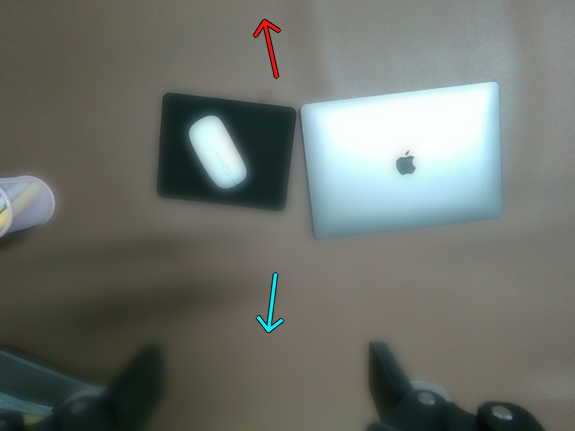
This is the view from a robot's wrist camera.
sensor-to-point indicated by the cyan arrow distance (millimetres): 587
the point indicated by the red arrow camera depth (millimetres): 514
